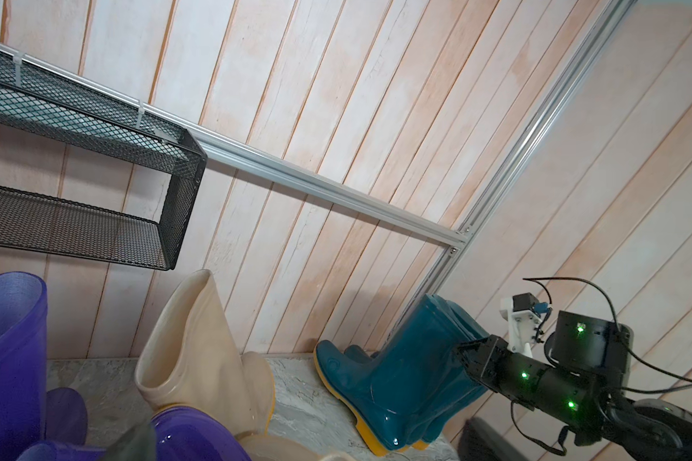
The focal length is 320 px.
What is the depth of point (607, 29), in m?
0.67
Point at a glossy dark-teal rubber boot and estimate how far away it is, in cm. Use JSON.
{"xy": [406, 389], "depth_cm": 56.7}
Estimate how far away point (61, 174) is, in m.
0.40
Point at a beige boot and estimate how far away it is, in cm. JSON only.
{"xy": [192, 369], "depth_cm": 30.7}
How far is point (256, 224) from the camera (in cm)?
57.0
